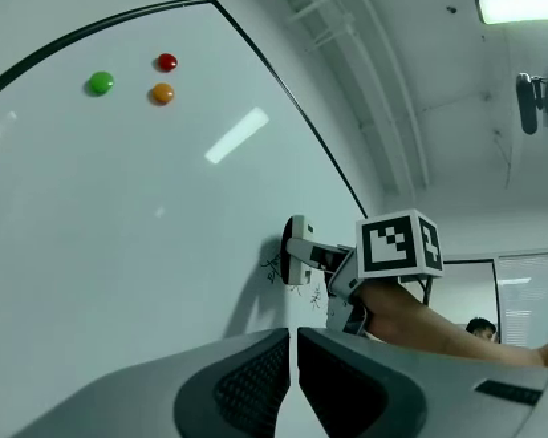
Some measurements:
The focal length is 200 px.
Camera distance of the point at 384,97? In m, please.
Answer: 1.471 metres
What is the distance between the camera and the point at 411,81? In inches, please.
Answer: 59.5 inches
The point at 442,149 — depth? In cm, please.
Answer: 185.9 centimetres
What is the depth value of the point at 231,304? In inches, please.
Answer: 10.5 inches
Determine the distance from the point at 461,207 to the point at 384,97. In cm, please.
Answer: 158.6 centimetres
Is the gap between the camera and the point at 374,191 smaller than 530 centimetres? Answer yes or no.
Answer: yes
